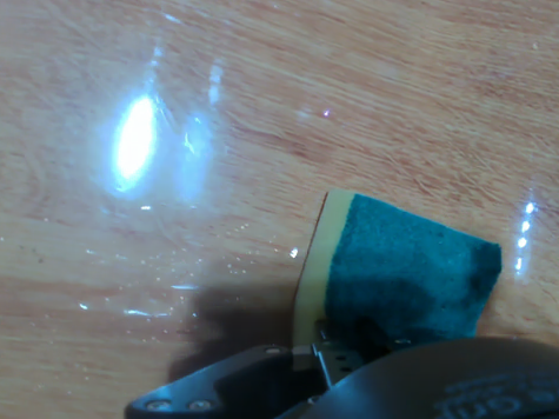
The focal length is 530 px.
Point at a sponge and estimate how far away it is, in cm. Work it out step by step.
Position in the image: (400, 272)
Edge pixels: (305, 262), (478, 318)
Apparent span = sqrt((478 - 305)^2 + (318 - 262)^2) = 182 px
Real span: about 7.9 cm
Depth = focal length * real span / apparent span = 530 * 7.9 / 182 = 23.0 cm
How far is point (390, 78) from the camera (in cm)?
24.5
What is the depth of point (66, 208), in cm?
22.5
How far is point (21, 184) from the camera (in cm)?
22.3
